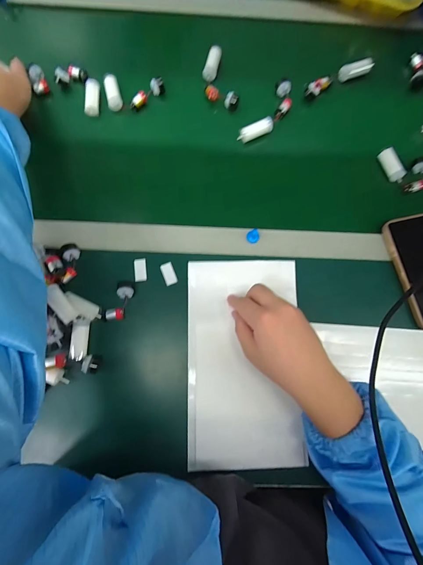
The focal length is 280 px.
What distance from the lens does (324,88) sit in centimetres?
46.3

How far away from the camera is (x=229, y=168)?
1.857 feet

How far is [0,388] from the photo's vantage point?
7.22 inches

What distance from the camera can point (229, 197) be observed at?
58.3cm

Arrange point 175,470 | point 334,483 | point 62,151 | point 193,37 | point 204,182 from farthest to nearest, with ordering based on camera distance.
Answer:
1. point 193,37
2. point 204,182
3. point 62,151
4. point 175,470
5. point 334,483

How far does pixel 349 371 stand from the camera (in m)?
0.36

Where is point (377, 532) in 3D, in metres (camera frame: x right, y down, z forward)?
(0.169, 0.255, 0.281)

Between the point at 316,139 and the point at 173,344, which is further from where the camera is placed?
the point at 316,139

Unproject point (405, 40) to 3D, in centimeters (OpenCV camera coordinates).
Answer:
(37.2, -46.4, 52.9)

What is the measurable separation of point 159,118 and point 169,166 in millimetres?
99

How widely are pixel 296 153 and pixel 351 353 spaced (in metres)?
0.36

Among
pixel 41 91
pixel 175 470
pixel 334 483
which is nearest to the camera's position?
pixel 334 483

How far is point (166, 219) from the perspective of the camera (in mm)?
627

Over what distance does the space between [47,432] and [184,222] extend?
455 millimetres

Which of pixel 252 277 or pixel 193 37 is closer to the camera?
pixel 252 277

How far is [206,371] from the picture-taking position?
1.183 feet

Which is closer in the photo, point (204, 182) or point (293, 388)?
point (293, 388)

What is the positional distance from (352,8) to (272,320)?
2.085 feet

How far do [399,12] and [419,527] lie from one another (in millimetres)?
773

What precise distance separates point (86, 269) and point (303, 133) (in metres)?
0.43

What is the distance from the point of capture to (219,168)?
0.57 meters

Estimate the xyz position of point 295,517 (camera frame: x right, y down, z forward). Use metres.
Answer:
(0.086, 0.239, 0.281)

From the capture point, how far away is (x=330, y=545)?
0.24 metres
